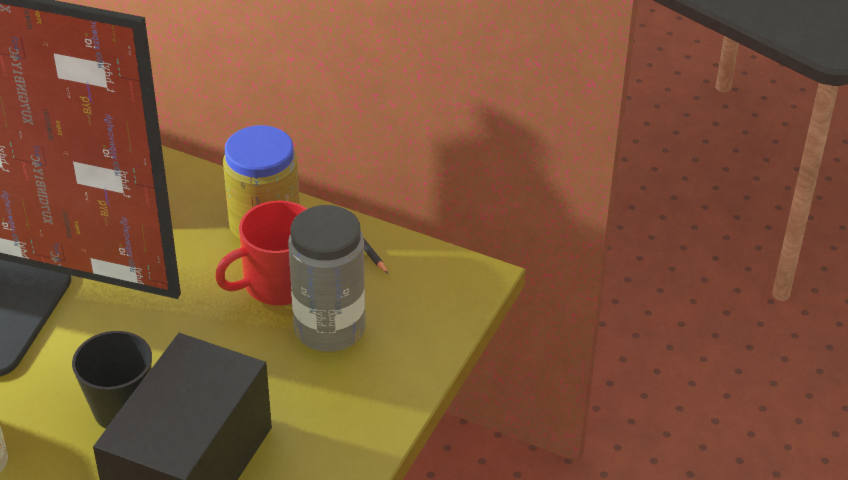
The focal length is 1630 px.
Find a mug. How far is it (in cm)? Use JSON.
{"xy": [262, 264], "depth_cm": 169.3}
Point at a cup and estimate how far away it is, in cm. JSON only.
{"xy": [111, 369], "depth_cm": 162.0}
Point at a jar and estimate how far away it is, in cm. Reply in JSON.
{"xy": [327, 278], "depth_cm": 160.2}
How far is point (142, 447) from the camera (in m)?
1.46
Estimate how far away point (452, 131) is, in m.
2.05
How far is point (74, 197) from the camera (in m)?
1.55
